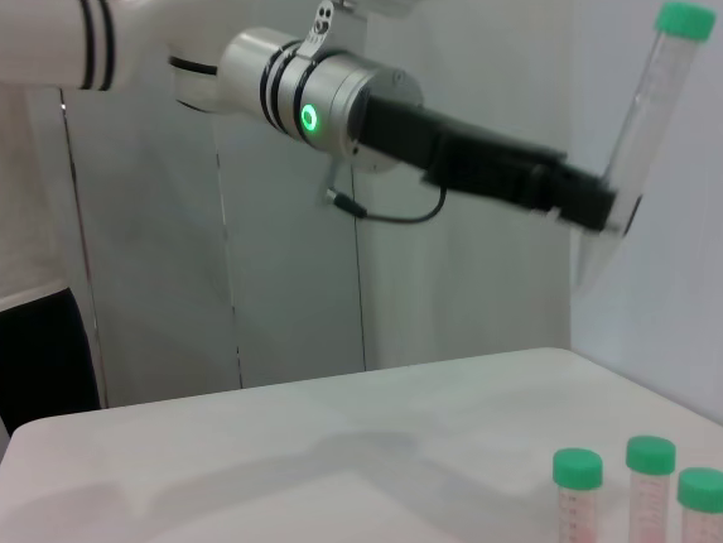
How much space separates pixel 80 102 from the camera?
6.519ft

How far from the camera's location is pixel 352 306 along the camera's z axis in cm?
222.6

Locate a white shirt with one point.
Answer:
(14,152)

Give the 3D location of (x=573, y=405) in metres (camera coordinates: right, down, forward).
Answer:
(0.212, 0.134, 0.763)

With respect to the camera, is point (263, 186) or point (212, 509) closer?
point (212, 509)

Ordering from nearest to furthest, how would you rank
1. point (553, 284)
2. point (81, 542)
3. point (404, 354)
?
point (81, 542) → point (553, 284) → point (404, 354)

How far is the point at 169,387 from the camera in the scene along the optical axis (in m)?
2.197

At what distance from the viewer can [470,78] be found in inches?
49.29

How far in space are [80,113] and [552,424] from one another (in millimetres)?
1656

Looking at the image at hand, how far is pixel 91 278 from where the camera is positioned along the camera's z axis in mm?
2090

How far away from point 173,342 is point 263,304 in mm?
270

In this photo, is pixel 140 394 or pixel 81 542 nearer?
pixel 81 542

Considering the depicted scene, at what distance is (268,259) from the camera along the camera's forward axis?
85.04 inches

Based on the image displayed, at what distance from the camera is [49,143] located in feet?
6.557

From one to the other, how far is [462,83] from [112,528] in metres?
0.949

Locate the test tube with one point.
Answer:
(651, 102)

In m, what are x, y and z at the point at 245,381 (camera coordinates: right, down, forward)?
(-0.337, 0.321, 2.227)

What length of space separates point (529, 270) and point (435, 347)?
0.480m

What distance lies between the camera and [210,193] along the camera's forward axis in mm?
2099
